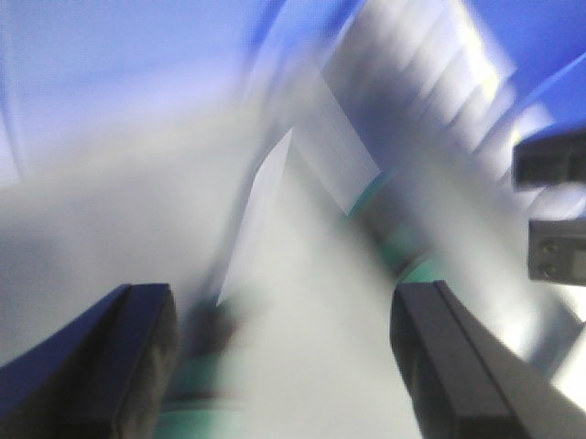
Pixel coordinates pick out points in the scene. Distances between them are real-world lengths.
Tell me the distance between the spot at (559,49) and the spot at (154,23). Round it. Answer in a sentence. That's roughly 14 inches.
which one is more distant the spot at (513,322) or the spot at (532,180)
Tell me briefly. The spot at (513,322), I'd say.
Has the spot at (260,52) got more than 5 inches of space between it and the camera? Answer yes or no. Yes.
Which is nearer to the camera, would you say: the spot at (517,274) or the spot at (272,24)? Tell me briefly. Going with the spot at (272,24).
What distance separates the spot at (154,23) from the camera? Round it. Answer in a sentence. The camera is 8 inches from the spot at (154,23).
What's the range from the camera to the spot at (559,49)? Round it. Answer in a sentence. It's roughly 15 inches from the lens.
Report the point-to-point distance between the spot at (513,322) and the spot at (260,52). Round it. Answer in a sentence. It comes to 10 inches.
